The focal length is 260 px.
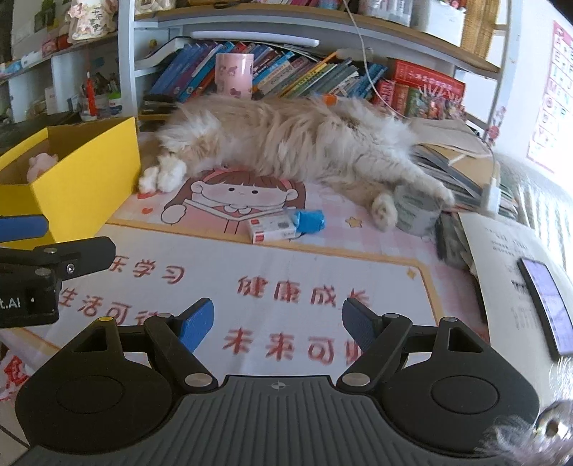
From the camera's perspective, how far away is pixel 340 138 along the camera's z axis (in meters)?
0.394

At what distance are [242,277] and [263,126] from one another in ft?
0.841

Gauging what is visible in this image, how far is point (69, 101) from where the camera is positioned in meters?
0.653

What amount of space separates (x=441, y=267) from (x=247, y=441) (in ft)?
1.146

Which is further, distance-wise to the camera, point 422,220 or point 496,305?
point 422,220

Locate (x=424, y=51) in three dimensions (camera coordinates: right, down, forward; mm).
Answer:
(365, -462, 465)

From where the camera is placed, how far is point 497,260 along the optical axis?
0.820ft

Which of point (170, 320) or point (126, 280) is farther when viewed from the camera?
point (126, 280)

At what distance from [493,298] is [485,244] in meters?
0.086

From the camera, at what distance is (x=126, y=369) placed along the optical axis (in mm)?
55

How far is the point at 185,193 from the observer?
0.380 m

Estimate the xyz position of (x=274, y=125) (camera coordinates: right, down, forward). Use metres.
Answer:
(-0.003, -0.178, 0.400)

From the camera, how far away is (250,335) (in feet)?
0.721

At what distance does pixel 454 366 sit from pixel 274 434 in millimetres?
49

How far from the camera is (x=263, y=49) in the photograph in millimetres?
518

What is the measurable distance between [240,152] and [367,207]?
0.725ft

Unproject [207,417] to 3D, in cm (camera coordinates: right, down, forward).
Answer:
(-1.4, 3.6, 4.3)

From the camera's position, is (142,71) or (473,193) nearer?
(473,193)

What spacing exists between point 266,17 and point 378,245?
55.4 cm

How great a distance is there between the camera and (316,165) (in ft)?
1.355

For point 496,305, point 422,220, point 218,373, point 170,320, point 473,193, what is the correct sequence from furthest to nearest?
point 473,193
point 422,220
point 496,305
point 218,373
point 170,320

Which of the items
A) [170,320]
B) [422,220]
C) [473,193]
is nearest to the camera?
[170,320]

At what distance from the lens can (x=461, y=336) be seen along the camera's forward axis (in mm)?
69
